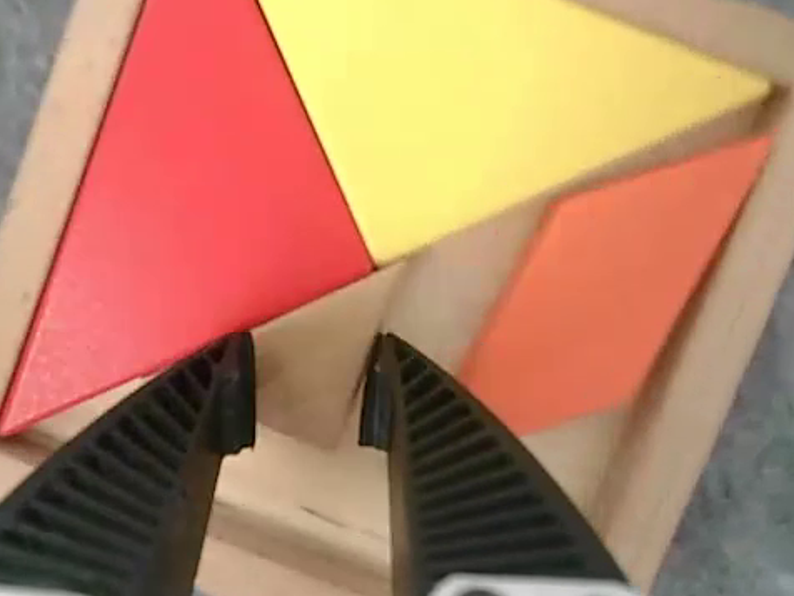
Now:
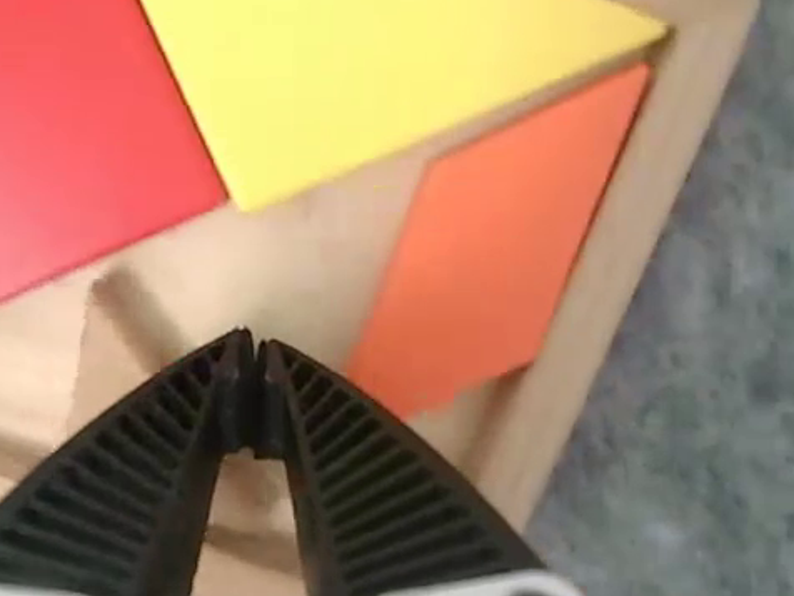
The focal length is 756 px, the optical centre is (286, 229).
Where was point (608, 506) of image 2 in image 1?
[729, 555]
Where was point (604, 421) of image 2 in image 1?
[723, 470]
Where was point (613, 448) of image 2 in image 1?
[732, 496]
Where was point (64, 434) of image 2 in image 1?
hidden
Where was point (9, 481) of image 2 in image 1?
hidden
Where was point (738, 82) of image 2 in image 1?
out of view
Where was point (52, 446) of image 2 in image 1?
hidden
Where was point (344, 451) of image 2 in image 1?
on the gripper
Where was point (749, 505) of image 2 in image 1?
out of view
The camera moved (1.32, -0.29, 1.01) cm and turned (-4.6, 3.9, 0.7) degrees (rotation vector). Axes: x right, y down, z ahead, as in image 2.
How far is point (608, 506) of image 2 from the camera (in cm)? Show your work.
Same point in image 1: (729, 555)
Lens distortion: small
Without the rotation = (729, 555) rotated by (4.6, -3.9, -0.7) degrees = (654, 470)
Parallax in x = 654 - 608 = 46 px
Pixels from centre = 654 - 286 = 368 px
Depth = (focal length * move right - pixels from centre * move ahead) / parallax = (756 * 1.32 - 368 * 1.01) / 46 = (997.92 - 371.68) / 46 = 626.24 / 46 = 13.6 cm
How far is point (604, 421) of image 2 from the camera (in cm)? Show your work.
Same point in image 1: (723, 470)
Lens distortion: small
Without the rotation = (723, 470) rotated by (4.6, -3.9, -0.7) degrees = (651, 393)
Parallax in x = 651 - 604 = 47 px
Pixels from centre = 651 - 286 = 365 px
Depth = (focal length * move right - pixels from centre * move ahead) / parallax = (756 * 1.32 - 365 * 1.01) / 47 = (997.92 - 368.65) / 47 = 629.27 / 47 = 13.4 cm
